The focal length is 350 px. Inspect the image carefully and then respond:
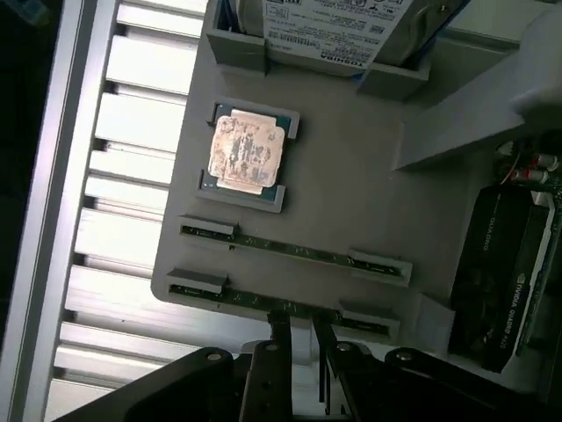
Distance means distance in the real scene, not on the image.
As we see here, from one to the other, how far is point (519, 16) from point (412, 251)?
0.18m

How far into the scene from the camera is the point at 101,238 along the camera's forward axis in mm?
233

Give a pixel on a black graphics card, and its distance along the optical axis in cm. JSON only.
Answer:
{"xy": [502, 272], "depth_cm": 16.7}

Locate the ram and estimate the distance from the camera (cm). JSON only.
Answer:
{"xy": [250, 300], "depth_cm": 21.8}

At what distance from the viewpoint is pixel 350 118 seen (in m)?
0.23

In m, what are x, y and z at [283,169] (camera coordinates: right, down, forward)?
(0.002, -0.030, 0.227)

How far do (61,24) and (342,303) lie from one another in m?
0.26

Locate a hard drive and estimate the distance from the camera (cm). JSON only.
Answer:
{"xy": [338, 26], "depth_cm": 16.5}

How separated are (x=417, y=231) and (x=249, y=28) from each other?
0.526 feet

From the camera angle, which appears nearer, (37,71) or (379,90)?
(379,90)

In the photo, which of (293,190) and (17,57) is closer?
(293,190)

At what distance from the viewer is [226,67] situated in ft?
0.74

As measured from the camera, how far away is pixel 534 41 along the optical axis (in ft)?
0.32

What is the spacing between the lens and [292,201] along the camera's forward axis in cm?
22.7

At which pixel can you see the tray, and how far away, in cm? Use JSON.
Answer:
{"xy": [351, 176], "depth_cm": 22.7}

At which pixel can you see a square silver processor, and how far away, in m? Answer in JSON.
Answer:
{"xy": [247, 154], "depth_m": 0.213}

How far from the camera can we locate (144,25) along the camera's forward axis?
231 millimetres

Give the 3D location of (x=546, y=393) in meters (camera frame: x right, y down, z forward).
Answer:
(0.181, 0.121, 0.232)

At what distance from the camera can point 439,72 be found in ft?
0.74

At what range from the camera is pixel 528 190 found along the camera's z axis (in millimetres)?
166

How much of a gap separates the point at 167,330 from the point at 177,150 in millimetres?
121
